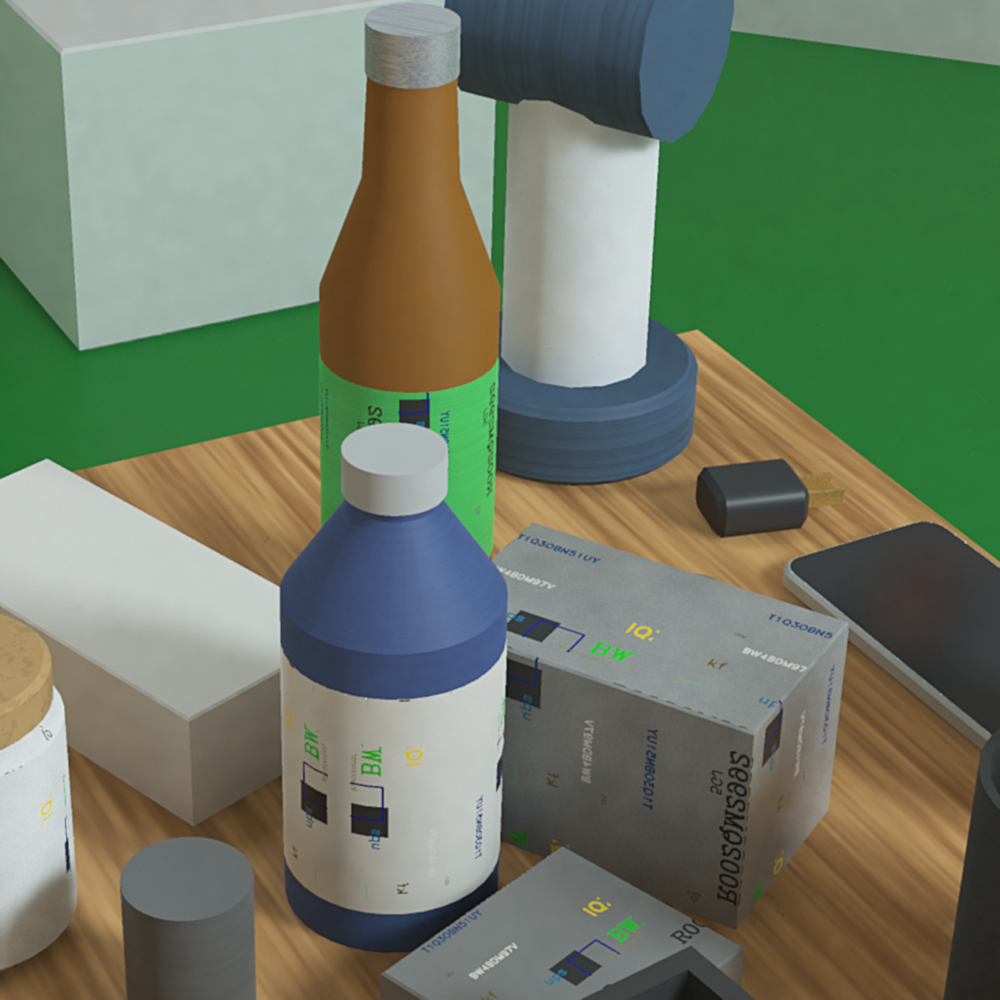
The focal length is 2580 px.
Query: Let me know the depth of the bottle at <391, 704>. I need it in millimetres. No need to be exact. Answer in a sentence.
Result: Looking through the camera, the bottle at <391, 704> is about 727 mm away.
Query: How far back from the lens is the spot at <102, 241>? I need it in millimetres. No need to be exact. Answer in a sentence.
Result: In camera coordinates, the spot at <102, 241> has a depth of 2714 mm.
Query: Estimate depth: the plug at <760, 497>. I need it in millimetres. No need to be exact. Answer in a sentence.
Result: The scene depth at the plug at <760, 497> is 978 mm.
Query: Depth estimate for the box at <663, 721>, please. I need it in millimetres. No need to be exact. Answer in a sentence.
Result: The z-distance from the camera to the box at <663, 721> is 764 mm.
